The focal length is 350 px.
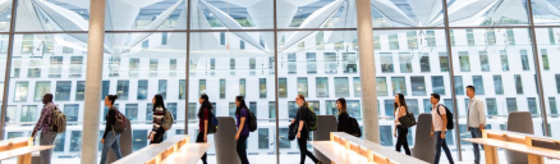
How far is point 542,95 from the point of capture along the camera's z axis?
24.0 feet

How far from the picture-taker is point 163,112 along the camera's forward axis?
489 cm

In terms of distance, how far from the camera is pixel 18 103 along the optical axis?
6.46 m

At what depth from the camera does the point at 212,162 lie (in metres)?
6.57

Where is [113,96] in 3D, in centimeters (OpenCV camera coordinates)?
(-247, 22, 495)

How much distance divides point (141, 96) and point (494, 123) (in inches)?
284

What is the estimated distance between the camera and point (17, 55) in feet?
21.6

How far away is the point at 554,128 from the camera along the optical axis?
7.32 meters

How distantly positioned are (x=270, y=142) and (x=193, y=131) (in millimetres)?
1544

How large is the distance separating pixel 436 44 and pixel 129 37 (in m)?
6.40

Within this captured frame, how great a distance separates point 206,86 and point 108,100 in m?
2.32

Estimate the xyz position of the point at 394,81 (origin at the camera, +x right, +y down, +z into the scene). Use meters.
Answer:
(2.36, -0.01, 7.38)

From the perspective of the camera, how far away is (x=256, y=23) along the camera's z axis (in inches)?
286

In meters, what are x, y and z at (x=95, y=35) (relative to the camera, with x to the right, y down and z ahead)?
(-3.58, -0.90, 6.45)

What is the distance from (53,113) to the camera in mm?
4970

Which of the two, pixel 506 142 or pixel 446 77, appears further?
pixel 446 77

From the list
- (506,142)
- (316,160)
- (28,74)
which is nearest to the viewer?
(506,142)

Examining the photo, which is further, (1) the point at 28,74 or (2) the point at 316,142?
(1) the point at 28,74

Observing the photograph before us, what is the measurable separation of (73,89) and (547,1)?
10.1m

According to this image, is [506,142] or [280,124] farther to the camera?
[280,124]

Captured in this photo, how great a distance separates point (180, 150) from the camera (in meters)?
4.12

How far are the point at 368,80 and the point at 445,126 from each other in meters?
1.79

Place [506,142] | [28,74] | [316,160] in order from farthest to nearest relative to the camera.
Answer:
[28,74] > [316,160] > [506,142]
